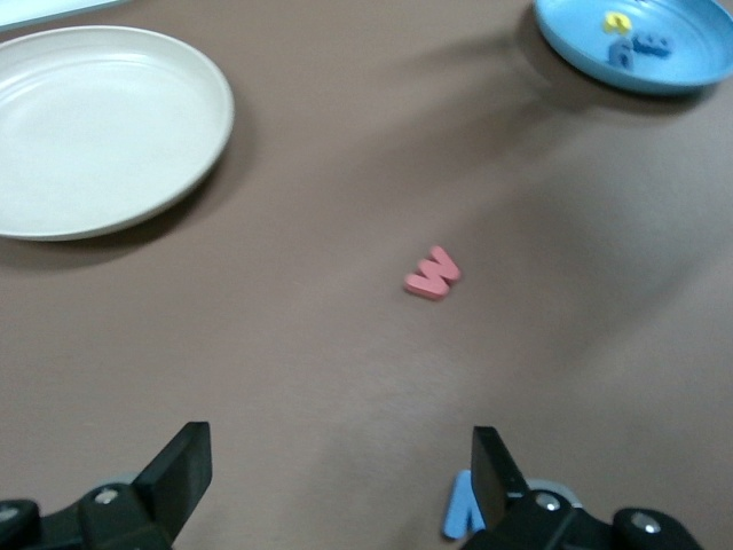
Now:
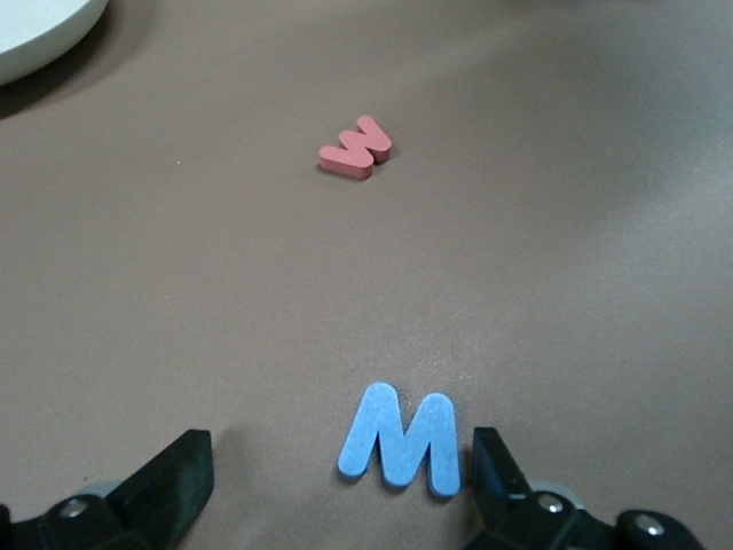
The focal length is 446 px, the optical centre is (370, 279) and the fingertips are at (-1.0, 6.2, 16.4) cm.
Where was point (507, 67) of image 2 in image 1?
[540, 200]
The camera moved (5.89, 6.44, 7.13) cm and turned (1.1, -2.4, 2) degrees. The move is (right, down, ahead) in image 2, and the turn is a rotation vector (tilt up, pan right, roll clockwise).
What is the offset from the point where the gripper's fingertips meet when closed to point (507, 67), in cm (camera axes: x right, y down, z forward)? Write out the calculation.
Match in image 1: (540, 200)
Lens distortion: small
Without the rotation = (540, 200) rotated by (-1.1, 2.4, -2) degrees = (558, 201)
Shift in y = 201 - 67 = 134 px
Pixels from centre = 201 - 279 = -78 px
Depth = (focal length · move down - pixels from centre · move ahead) / shift = (446 · 6.44 - (-78) · 7.13) / 134 = (2872.24 - (-556.14)) / 134 = 3428.38 / 134 = 25.6 cm
Right of the camera ≈ 8.0 cm
Down from the camera ≈ -12.4 cm
Offset = (right, down, depth) - fingertips = (8.0, -12.4, 25.6) - (-1.0, 6.2, 16.4) = (9.0, -18.6, 9.2) cm
Would the fingertips close on that exact spot? no
